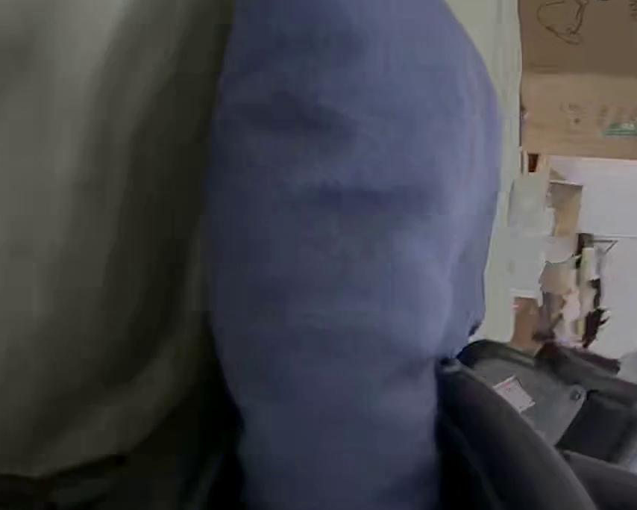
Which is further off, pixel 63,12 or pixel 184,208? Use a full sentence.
Of pixel 63,12 and pixel 184,208, the camera is farther from pixel 184,208.
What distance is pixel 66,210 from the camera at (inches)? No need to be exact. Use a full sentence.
Pixel 66,210 sits 3 inches from the camera.
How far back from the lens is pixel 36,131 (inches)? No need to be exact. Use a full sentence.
Along the camera's viewing axis, pixel 36,131 is 3 inches out.
